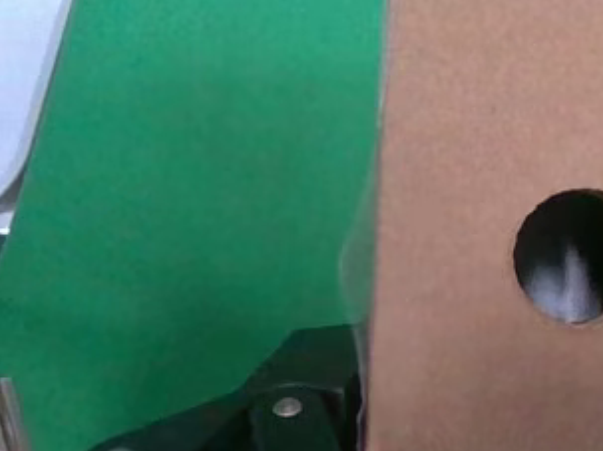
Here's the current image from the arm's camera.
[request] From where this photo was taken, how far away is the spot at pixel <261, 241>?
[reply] 0.397 m
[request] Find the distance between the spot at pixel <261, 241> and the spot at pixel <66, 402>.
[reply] 0.115 m
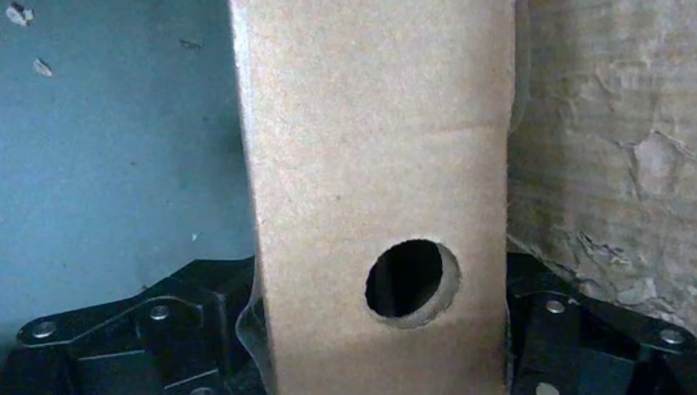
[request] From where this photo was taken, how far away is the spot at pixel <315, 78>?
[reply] 0.102 m
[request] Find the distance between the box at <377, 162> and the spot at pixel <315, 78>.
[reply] 0.019 m
